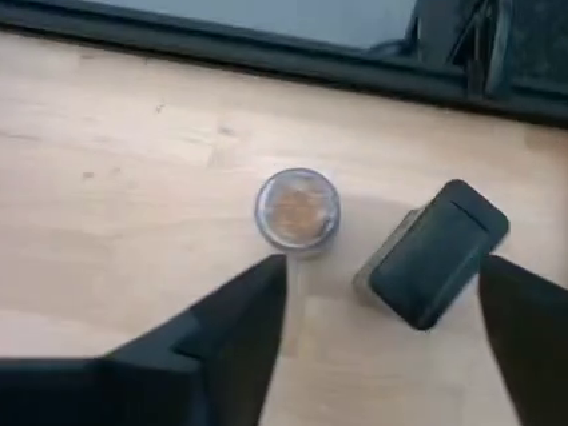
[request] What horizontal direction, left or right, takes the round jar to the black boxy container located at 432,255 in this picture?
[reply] Right.
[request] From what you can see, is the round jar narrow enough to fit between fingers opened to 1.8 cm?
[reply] No.
